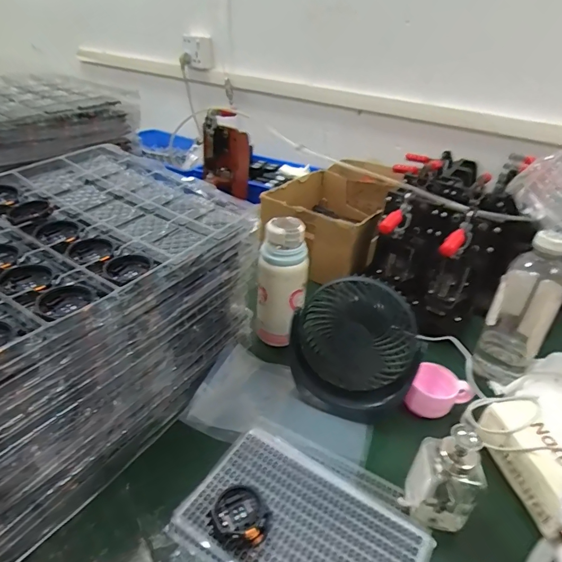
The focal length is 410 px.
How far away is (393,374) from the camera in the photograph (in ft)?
1.678

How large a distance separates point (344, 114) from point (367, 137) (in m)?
0.092

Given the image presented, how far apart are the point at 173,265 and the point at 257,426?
0.231 m

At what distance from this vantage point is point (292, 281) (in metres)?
0.595

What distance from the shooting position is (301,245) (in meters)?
0.582

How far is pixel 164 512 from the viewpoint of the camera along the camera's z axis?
428mm

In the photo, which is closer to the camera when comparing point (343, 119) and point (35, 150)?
point (35, 150)

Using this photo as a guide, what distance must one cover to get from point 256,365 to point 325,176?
1.864 ft

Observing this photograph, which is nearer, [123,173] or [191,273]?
[191,273]

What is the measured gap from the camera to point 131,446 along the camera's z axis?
1.551ft

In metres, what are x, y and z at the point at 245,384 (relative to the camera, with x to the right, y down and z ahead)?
(-0.047, 0.138, 0.553)

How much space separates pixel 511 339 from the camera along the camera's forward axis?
0.636 metres

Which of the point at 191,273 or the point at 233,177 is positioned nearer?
the point at 191,273

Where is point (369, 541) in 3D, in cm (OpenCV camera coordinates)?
(8.9, 26.0, 41.3)

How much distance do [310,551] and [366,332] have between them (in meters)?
0.244

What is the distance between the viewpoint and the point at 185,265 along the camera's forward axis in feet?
1.451

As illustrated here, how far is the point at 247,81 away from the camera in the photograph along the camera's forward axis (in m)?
1.267

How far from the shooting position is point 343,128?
114.9 cm

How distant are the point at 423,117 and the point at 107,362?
41.80 inches

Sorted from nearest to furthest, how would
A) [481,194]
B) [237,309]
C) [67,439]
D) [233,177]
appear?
[67,439]
[237,309]
[481,194]
[233,177]

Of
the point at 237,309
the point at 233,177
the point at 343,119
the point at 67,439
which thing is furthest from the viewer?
the point at 343,119

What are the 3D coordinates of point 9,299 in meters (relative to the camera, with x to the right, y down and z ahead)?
(-0.232, 0.016, 0.352)

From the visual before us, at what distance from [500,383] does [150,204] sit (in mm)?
571
